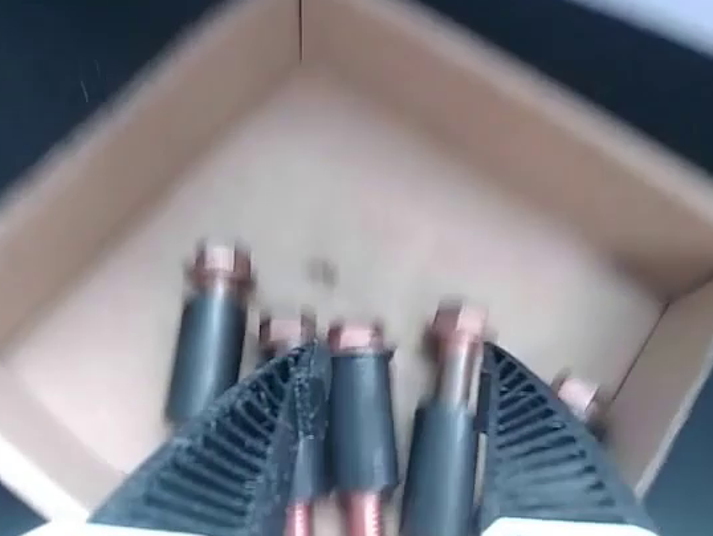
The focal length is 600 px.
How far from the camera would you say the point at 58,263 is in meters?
0.168

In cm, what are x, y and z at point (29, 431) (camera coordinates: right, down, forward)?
(-8.0, 4.0, 14.8)

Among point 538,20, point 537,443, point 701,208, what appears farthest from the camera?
point 538,20

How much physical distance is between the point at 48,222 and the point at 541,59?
0.174 meters

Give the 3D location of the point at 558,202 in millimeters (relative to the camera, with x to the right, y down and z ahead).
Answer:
(62, -20, 184)

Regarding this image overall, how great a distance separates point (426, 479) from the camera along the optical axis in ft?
0.504

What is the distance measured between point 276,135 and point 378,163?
0.035 meters

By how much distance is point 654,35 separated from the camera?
0.747 ft

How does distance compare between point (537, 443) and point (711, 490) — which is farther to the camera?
point (711, 490)

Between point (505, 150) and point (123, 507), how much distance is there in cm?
14.0

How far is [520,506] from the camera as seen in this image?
0.279 feet

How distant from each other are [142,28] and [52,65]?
33 millimetres

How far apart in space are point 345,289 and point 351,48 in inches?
2.91

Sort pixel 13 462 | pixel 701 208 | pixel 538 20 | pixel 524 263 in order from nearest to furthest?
pixel 13 462 → pixel 701 208 → pixel 524 263 → pixel 538 20

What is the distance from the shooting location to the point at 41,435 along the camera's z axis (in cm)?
15.1

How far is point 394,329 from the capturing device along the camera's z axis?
181mm

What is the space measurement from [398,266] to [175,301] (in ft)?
0.225

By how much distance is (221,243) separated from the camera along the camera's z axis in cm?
18.7

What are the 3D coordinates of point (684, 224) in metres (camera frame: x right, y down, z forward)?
(0.088, -0.012, 0.162)

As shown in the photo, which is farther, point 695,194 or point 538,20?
point 538,20

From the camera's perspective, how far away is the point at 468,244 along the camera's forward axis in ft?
0.628

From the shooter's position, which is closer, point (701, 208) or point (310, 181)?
point (701, 208)

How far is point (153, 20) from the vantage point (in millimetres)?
217
